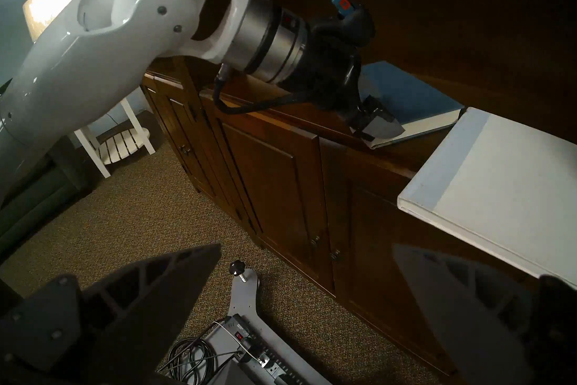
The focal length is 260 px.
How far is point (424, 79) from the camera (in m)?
0.518
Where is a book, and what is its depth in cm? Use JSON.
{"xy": [503, 185], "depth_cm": 25.8}
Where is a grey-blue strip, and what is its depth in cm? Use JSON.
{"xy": [433, 178], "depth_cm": 28.1}
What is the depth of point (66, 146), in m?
1.550
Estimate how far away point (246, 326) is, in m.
0.816
